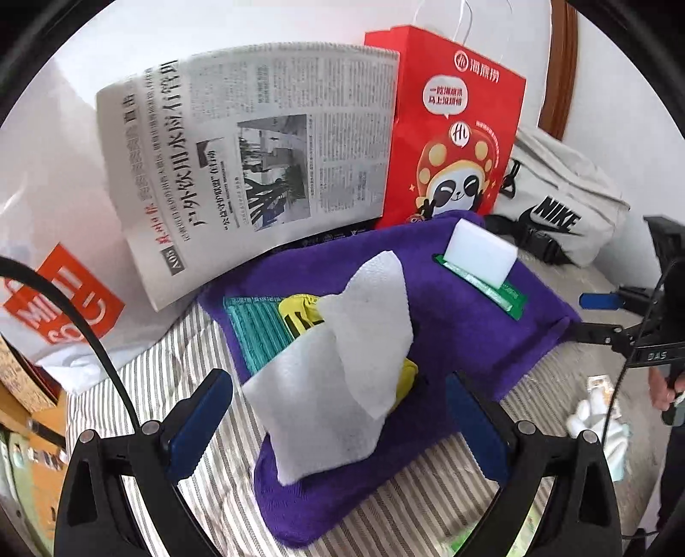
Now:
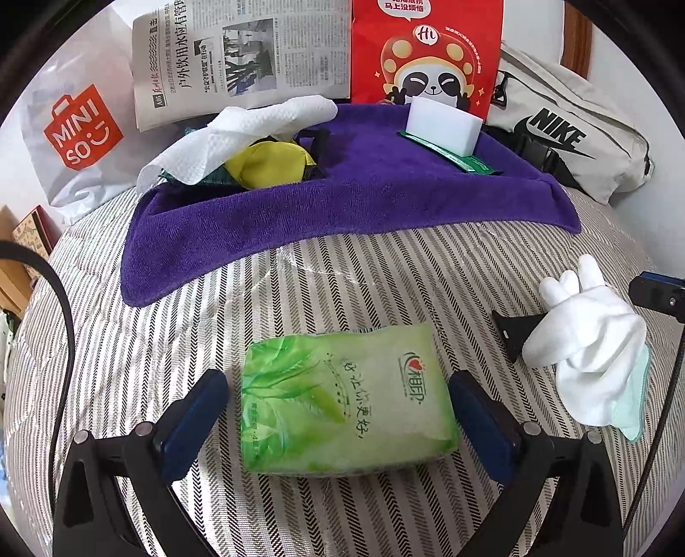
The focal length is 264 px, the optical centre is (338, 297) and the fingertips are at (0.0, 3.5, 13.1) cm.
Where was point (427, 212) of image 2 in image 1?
[495, 382]
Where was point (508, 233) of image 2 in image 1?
[542, 373]
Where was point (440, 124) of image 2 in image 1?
[482, 258]
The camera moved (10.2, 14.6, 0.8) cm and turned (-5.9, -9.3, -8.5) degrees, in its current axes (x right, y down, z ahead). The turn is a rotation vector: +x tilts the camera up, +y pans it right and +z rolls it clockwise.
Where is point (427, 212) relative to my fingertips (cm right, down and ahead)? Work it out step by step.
In image 1: (495, 382)
Lens distortion: too large to triangulate
Estimated depth ≈ 16.4 cm
Right of the camera ≈ 6.0 cm
Down from the camera ≈ -5.8 cm
From the fingertips = (right, down, depth) - fingertips = (6.0, -5.8, 16.4) - (0.0, 3.5, 13.1) = (6.0, -9.3, 3.3) cm
Is that point where the fingertips would close? no
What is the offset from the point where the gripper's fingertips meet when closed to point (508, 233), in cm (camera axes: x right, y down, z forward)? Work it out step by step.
In image 1: (542, 373)
Lens distortion: too large to triangulate
Estimated depth ≈ 17.3 cm
Right of the camera ≈ 13.5 cm
Down from the camera ≈ -5.1 cm
From the fingertips = (right, down, depth) - fingertips = (13.5, -5.1, 17.3) - (0.0, 3.5, 13.1) = (13.5, -8.6, 4.2) cm
Is that point where the fingertips would close? no
